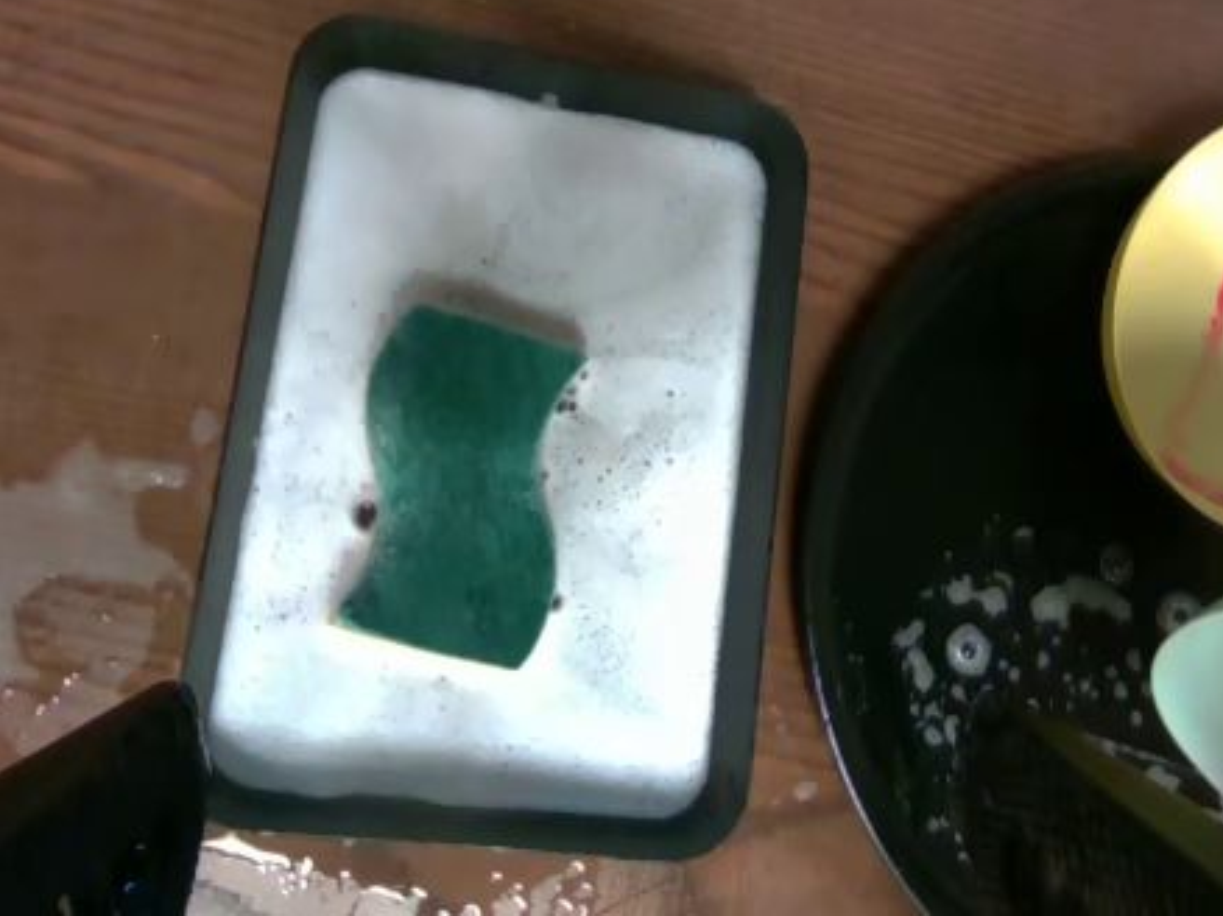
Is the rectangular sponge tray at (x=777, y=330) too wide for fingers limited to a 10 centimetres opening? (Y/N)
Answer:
Y
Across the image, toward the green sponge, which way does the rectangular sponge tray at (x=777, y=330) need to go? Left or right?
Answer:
left
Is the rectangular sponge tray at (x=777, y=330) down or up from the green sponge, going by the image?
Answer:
up
